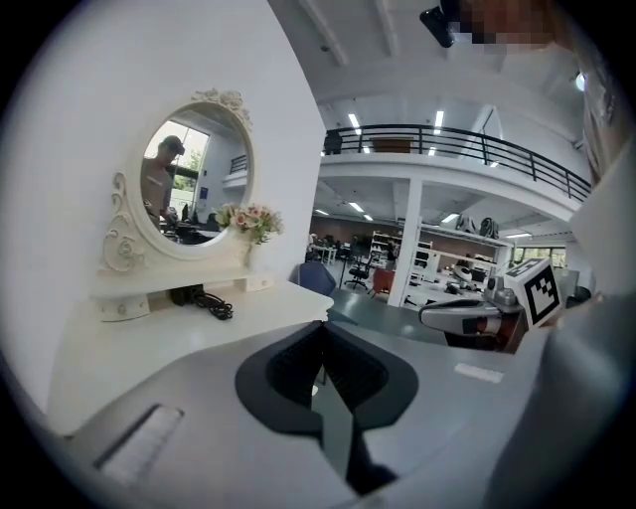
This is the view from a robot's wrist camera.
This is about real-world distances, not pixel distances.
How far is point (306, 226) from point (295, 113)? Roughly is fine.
Around 3 ft.
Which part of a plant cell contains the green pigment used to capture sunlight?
The chloroplasts contain the green pigment that captures sunlight.
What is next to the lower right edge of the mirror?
A bunch of flowers
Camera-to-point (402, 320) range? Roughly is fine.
Somewhere near 7 ft.
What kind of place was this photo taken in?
A large indoor workspace
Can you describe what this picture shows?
A gripper with black jaws is in front of a white dressing table with an ornate mirror, with desks, chairs and a railed upper level in the background.
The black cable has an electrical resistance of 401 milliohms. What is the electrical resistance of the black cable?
The black cable has a resistance of 401 milliohms.
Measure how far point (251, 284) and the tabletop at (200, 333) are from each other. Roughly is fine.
Just about 1 ft.
